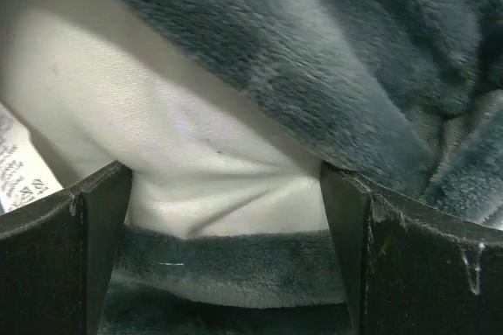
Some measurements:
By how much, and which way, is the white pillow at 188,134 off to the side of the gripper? left 0.5 in
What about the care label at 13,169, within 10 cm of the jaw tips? yep
